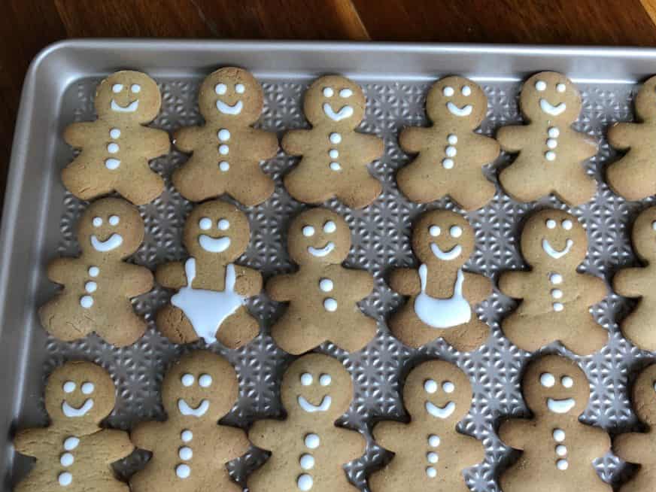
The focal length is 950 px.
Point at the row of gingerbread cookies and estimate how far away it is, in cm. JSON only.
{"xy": [332, 447], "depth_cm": 51.2}
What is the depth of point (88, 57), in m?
0.563
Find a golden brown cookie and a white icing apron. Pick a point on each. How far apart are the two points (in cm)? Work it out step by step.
Golden brown cookie: pixel (309, 442), depth ~ 51.1 cm
White icing apron: pixel (207, 302), depth ~ 52.9 cm
Difference in the image plane ~ 9.5 cm
Depth difference = 52.9 - 51.1 = 1.8 cm
Straight-line distance = sqrt(difference in the image plane**2 + depth difference**2) = sqrt(9.5**2 + 1.8**2) = 9.7 cm
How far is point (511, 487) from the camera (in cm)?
51.2
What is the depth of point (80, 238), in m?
0.539
